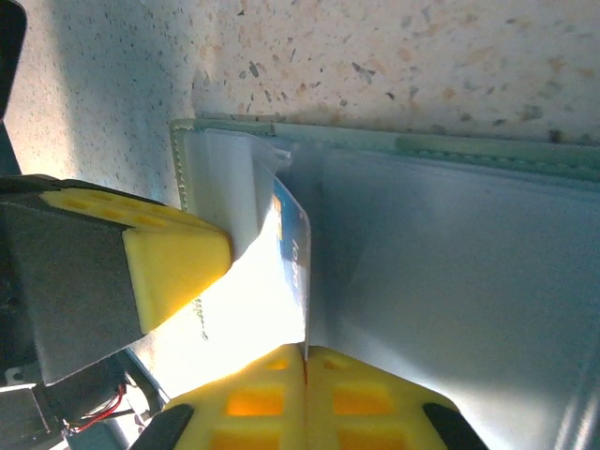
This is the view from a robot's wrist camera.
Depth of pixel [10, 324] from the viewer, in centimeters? The camera is 11.6 centimeters from pixel [10, 324].
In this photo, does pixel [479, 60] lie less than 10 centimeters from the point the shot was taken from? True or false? True
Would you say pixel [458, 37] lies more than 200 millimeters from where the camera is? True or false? False
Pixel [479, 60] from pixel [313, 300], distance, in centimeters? About 8.2 centimeters, straight-line.
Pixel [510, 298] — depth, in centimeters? It's about 7.6 centimeters away.
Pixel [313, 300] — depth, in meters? About 0.121 meters from the camera.
